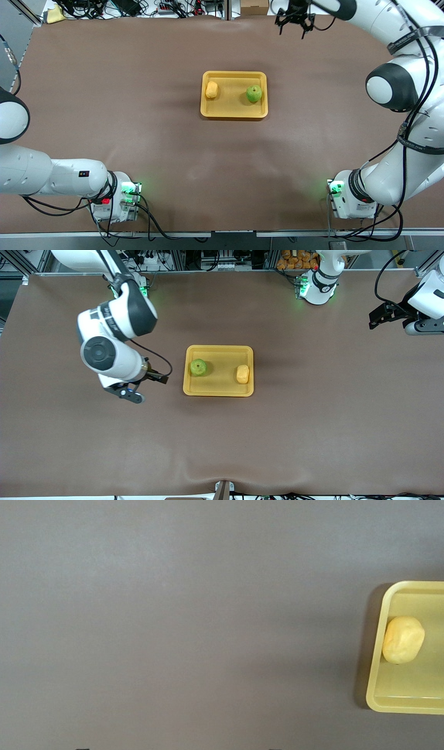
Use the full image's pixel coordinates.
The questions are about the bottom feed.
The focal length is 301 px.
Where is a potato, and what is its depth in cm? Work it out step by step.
Position in the image: (403, 638)
Endpoints: (397, 664), (409, 616)
Apparent span = √((409 - 397)² + (664 - 616)²) = 49 px
True span ≈ 9.1 cm
Depth = focal length × true span / apparent span = 301 × 9.1 / 49 = 55.9 cm
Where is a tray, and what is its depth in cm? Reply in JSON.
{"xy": [412, 696], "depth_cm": 61.5}
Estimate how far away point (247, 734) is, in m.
0.663
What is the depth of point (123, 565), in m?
0.597
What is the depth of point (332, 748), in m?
0.655
